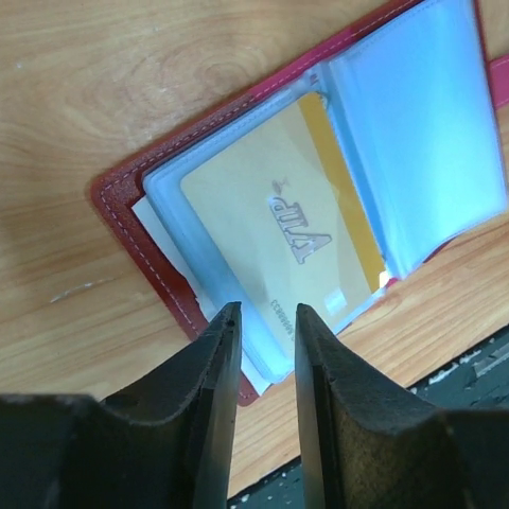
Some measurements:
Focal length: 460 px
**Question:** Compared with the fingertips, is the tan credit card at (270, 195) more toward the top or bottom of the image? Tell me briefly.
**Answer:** The tan credit card at (270, 195) is nearer the top of the image than the fingertips.

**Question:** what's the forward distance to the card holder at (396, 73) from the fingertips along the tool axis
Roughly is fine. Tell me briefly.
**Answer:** Roughly 3 in ahead of the tips.

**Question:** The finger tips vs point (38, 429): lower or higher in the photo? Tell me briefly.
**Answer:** In the photo, the finger tips appear higher than point (38, 429).

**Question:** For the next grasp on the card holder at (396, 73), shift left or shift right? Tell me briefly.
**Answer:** For the card holder at (396, 73), it's right.

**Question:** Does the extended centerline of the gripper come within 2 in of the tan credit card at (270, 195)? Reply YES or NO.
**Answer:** YES

